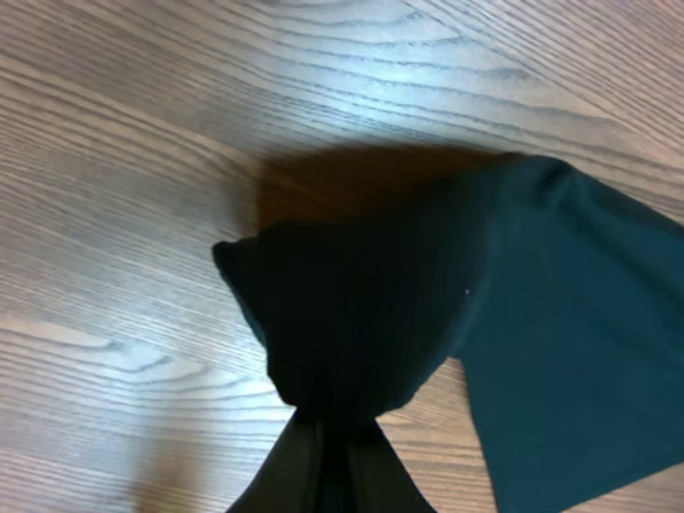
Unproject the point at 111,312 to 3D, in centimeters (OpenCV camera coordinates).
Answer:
(-16.3, 4.0, 32.4)

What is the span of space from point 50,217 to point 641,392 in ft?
1.675

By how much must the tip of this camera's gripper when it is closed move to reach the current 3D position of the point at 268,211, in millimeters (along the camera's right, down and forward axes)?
(-48, -65, 222)

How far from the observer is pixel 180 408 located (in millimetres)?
361

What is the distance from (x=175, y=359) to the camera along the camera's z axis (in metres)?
0.345

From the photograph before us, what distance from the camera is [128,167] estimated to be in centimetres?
29.3

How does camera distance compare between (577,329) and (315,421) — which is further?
(577,329)

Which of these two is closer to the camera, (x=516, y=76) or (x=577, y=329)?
(x=516, y=76)

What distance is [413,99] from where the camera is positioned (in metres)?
0.307

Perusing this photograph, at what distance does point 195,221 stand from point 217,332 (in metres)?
0.086

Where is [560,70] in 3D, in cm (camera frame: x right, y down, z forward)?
(14.9, -12.7, 31.5)

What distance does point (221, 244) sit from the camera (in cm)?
31.4

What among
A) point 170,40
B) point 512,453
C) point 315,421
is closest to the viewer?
point 315,421

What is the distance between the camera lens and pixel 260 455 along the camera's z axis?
0.389 m

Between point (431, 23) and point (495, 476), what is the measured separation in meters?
0.398

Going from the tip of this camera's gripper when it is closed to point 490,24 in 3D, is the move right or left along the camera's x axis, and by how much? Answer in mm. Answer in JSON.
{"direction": "right", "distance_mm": 98}

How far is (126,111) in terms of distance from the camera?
11.09 inches

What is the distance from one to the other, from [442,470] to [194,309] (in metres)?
0.274

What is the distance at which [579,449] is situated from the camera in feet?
1.453

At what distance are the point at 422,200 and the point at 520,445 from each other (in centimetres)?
26.2

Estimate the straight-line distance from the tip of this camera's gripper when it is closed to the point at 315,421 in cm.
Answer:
1.6

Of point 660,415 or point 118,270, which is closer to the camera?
point 118,270

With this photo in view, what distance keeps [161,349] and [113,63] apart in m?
0.196

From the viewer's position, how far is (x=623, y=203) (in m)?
0.356

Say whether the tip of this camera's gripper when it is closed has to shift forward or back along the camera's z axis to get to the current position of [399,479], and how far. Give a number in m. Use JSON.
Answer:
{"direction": "back", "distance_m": 0.033}

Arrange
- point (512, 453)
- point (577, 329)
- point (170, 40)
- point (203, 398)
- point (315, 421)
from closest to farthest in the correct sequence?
1. point (315, 421)
2. point (170, 40)
3. point (203, 398)
4. point (577, 329)
5. point (512, 453)

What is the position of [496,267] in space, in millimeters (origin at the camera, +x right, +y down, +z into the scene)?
(118, 8, 355)
